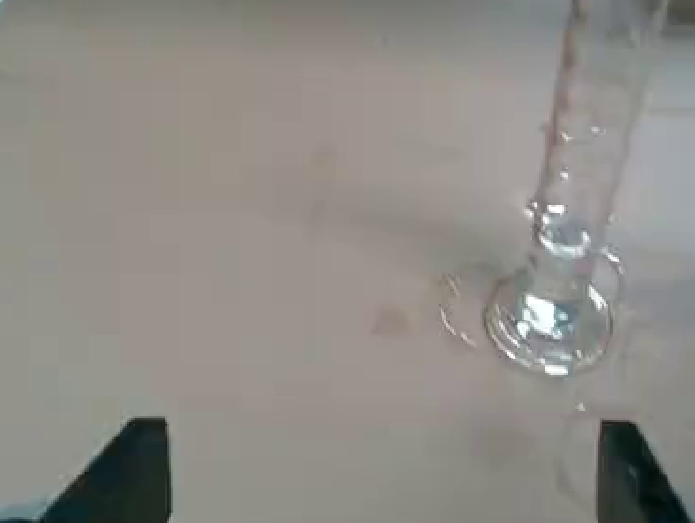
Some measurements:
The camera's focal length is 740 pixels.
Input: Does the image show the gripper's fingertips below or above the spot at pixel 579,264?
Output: below
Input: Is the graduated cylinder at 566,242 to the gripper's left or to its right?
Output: right
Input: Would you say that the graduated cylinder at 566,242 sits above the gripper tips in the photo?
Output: yes
